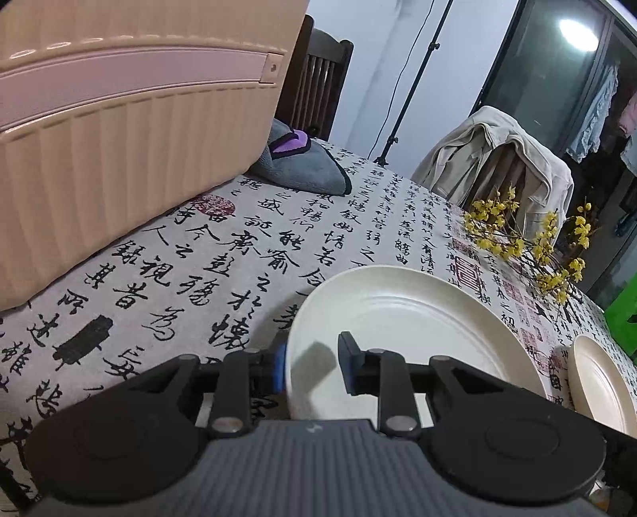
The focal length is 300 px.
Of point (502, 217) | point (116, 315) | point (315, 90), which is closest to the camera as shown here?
point (116, 315)

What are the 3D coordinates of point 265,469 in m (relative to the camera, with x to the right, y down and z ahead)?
(-0.010, 0.039, 0.047)

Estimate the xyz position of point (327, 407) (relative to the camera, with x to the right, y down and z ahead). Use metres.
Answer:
(0.006, 0.074, 0.141)

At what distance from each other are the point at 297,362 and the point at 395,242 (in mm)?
208

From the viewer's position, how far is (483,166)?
3.170ft

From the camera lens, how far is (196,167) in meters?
0.215

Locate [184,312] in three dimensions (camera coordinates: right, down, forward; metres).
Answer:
(-0.080, 0.029, 0.169)

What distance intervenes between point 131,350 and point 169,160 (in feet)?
0.422

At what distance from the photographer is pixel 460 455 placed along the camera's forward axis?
1.82 inches

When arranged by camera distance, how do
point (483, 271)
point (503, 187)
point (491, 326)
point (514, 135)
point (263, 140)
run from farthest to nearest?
point (503, 187) > point (514, 135) > point (483, 271) > point (263, 140) > point (491, 326)

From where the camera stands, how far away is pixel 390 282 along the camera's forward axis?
8.68 inches

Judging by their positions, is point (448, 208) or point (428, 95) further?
point (428, 95)

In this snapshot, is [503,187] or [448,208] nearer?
[448,208]

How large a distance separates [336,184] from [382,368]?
0.284 metres

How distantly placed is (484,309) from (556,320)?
245mm

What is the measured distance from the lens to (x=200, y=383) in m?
0.091

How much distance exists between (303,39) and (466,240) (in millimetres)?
510

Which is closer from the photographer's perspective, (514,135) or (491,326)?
(491,326)

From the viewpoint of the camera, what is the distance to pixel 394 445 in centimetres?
5.4

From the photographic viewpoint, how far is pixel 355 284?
0.206 metres

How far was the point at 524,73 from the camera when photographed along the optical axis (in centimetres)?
121.1

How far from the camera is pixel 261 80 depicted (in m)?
0.220

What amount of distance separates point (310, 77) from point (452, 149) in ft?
1.886
